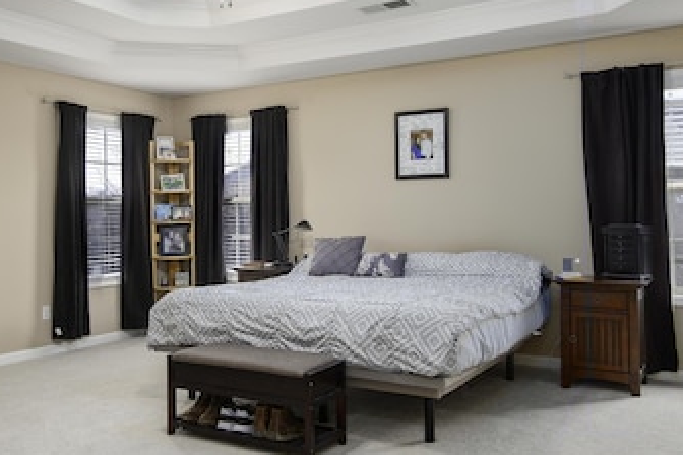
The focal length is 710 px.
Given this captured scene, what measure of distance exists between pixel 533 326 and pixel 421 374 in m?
1.60

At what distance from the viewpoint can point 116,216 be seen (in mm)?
6728

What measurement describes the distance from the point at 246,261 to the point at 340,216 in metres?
1.17

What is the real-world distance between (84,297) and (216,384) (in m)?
3.03

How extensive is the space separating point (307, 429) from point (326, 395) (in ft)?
0.80

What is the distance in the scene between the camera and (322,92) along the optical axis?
21.6 feet

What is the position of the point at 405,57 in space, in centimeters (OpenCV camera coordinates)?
(53, -142, 593)

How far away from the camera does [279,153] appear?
21.9ft

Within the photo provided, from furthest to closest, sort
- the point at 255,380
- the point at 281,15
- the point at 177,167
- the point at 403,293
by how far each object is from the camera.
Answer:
the point at 177,167
the point at 281,15
the point at 403,293
the point at 255,380

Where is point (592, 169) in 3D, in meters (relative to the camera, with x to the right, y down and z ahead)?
(1.83, -0.43, 5.29)

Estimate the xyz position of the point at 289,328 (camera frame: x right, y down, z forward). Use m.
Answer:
(-0.30, 0.56, 3.97)

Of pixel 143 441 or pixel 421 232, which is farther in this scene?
pixel 421 232

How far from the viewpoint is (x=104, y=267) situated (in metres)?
6.60

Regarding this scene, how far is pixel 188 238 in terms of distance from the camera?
23.1ft

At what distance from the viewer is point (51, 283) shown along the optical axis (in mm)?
6097

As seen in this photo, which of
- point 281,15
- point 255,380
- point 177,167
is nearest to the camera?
point 255,380

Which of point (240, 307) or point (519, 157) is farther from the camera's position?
point (519, 157)

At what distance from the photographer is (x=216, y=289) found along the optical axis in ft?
15.2

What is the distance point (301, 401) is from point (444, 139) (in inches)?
125

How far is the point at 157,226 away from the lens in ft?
23.0

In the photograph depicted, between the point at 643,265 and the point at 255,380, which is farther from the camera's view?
the point at 643,265

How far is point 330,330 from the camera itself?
3.84m

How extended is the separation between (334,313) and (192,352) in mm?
799
